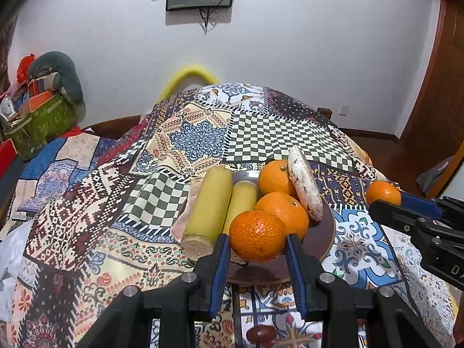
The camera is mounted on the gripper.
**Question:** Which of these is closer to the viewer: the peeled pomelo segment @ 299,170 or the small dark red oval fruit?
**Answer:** The small dark red oval fruit is closer to the camera.

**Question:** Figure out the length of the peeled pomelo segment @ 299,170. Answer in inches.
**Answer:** Around 4 in long.

